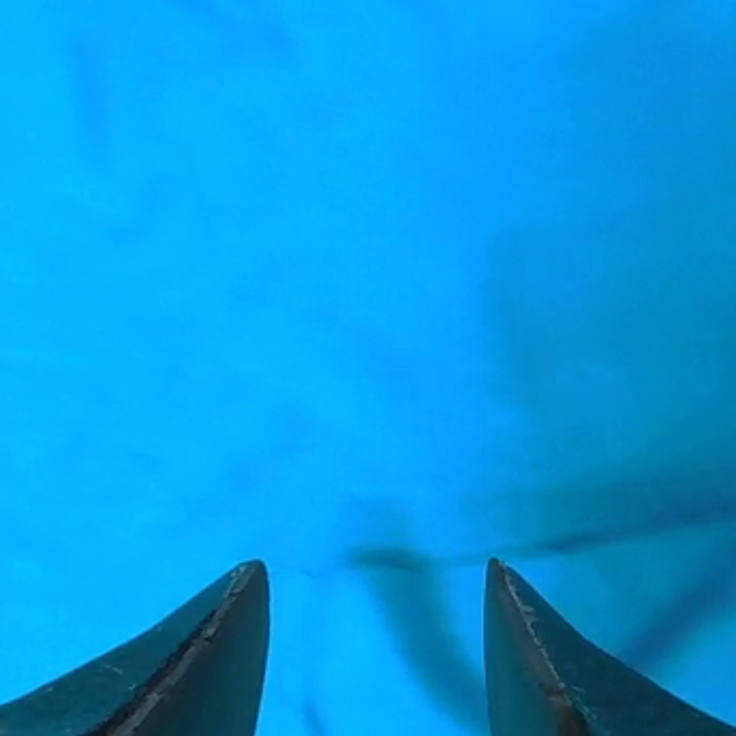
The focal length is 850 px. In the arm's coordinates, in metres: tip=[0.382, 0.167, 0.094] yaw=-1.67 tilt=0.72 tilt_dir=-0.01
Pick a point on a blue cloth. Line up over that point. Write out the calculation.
Blue cloth: pixel (645, 287)
Spot straight below the gripper: (410, 503)
Error right in the image ≈ 0.060 m
Error up in the image ≈ 0.057 m
Image right, in the arm's axes = (cos(yaw), sin(yaw)) = (cos(-1.67), sin(-1.67)) = (-0.099, -0.995)
Image up, in the arm's axes = (-sin(yaw), cos(yaw)) = (0.995, -0.099)
Move = error right × image right + error up × image up = 0.060 × (-0.099, -0.995) + 0.057 × (0.995, -0.099) = (0.051, -0.065) m
Goal = tip + move = (0.382, 0.167) + (0.051, -0.065) = (0.433, 0.102) m
Distance to move = √(0.051² + (-0.065)²) = 0.083 m
Lined up already (within 0.02 m)? 0.083 ≥ 0.02, so no
